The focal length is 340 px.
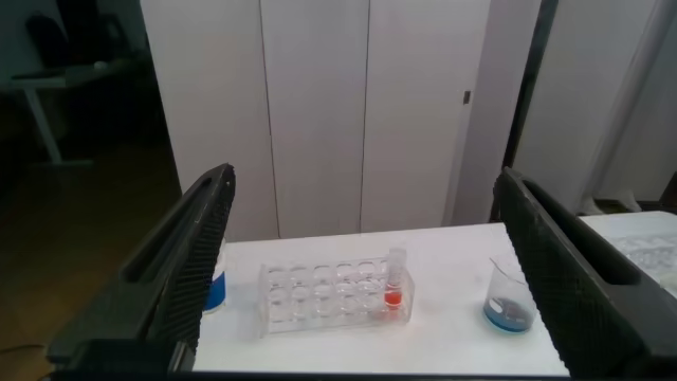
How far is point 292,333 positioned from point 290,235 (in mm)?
1178

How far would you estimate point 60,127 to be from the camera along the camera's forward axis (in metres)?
2.937

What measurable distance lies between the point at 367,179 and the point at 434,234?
0.833m

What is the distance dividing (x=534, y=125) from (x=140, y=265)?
2.035 m

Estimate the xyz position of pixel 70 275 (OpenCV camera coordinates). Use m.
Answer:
(-1.357, 0.447, 1.753)

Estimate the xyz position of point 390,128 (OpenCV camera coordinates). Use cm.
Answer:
(24.0, -24.9, 140.6)

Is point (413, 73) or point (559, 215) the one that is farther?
point (413, 73)

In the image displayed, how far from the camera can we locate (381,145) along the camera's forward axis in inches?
57.47

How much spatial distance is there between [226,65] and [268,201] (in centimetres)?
61.6

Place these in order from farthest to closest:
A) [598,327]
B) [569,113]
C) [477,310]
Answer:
[569,113]
[477,310]
[598,327]

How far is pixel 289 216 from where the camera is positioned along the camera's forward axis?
5.388ft

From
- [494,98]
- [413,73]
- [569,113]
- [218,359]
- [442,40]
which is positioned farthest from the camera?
[569,113]

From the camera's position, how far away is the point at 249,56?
49.80 inches

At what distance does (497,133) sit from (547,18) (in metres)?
0.628

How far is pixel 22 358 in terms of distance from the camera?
4.397ft

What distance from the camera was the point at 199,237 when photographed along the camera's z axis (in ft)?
0.295

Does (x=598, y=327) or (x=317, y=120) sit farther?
(x=317, y=120)

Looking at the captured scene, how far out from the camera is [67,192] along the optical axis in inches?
99.50

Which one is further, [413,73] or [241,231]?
[241,231]

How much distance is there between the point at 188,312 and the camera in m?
0.082

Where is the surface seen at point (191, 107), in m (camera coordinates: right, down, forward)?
(-0.490, -0.285, 1.189)

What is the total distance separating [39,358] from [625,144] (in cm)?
314.2

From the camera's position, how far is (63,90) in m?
2.860
